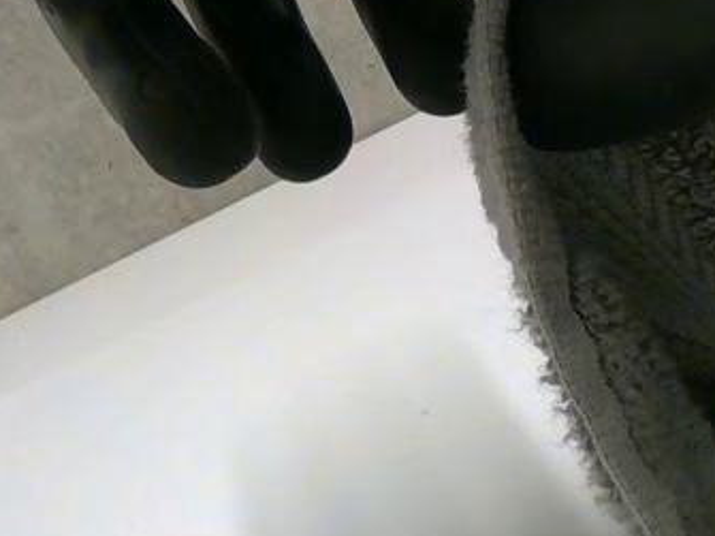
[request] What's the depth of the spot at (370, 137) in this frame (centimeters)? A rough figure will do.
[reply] 66 centimeters
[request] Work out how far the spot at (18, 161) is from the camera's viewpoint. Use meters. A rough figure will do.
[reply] 0.63 meters
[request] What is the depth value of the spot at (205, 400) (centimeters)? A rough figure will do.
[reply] 39 centimeters
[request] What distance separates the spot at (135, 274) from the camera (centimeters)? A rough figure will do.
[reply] 61 centimeters
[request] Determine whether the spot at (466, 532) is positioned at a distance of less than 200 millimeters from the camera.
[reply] no
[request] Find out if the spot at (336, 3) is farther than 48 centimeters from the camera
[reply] yes
